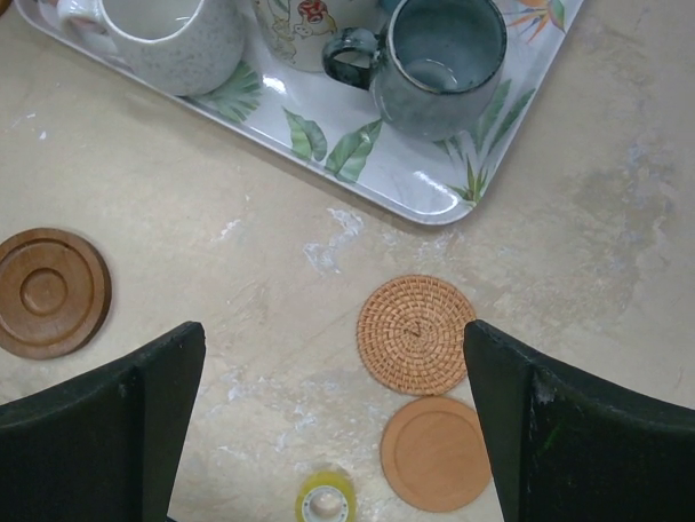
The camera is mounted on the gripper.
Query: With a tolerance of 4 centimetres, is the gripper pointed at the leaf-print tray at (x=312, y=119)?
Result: No.
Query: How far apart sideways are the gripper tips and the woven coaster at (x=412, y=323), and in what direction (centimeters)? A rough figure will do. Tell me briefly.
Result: About 6 centimetres right, I think.
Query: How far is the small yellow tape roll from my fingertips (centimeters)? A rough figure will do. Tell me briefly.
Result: Approximately 26 centimetres.
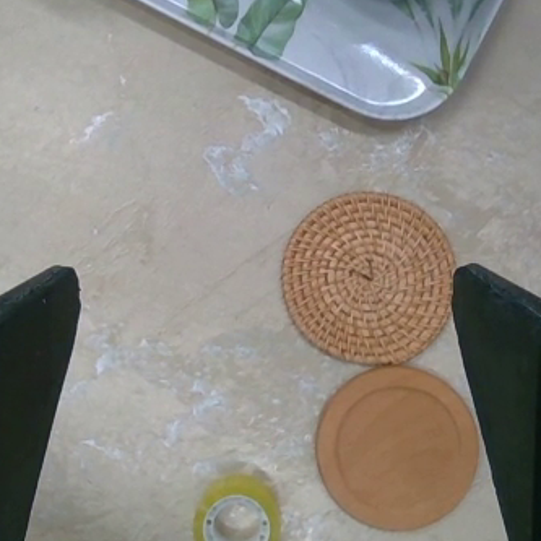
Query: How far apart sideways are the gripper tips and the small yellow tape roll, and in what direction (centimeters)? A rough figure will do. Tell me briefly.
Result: About 2 centimetres left, I think.
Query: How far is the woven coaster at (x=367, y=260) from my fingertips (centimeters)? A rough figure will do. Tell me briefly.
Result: Approximately 22 centimetres.
